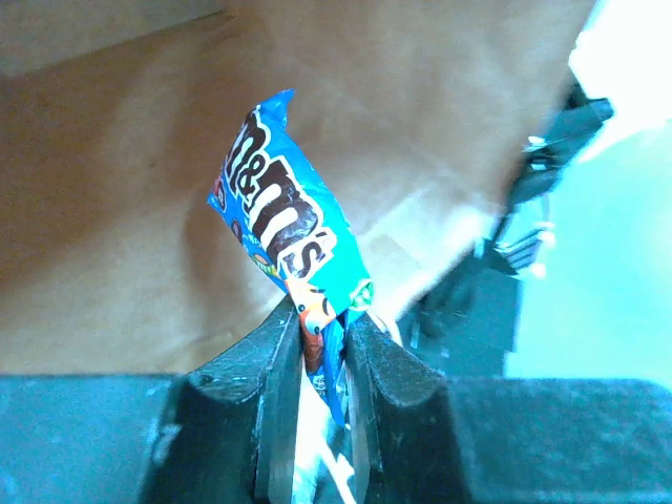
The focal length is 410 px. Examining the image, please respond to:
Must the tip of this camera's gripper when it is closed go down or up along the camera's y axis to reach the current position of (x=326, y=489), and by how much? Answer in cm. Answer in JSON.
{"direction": "down", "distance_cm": 12.9}

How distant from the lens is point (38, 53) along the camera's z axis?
303mm

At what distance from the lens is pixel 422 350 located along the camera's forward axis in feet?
1.007

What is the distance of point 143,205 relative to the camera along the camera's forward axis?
28.6cm

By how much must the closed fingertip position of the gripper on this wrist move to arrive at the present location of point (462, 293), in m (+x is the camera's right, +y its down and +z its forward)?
(0.109, 0.012, 0.179)

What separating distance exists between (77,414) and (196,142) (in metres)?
0.307

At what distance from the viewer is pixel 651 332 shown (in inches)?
14.66

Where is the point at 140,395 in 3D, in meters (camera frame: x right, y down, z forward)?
(-0.015, 0.011, 0.033)

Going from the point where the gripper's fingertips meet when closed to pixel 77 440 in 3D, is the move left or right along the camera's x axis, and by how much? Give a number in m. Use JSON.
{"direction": "left", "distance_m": 0.017}

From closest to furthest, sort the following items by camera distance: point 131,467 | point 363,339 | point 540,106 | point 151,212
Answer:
point 131,467
point 363,339
point 540,106
point 151,212

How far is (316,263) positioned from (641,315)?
0.392 m

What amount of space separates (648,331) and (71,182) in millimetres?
492

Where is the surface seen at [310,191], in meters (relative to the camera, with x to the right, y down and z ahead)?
(-0.006, -0.020, 0.132)

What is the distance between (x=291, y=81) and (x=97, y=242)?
0.622 feet

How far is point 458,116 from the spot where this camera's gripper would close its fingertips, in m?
0.168

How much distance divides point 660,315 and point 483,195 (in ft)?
0.839

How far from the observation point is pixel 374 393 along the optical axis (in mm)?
65

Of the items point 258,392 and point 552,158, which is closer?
point 258,392

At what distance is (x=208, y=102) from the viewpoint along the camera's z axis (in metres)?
0.325

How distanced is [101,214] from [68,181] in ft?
0.109

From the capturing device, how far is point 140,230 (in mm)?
280

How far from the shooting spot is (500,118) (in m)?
0.232

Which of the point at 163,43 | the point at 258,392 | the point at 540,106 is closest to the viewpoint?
the point at 258,392

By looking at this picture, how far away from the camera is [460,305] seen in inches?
12.80

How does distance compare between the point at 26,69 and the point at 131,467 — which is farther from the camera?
the point at 26,69

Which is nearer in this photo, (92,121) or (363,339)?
(363,339)

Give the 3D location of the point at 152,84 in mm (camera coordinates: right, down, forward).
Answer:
(-138, -133, 319)
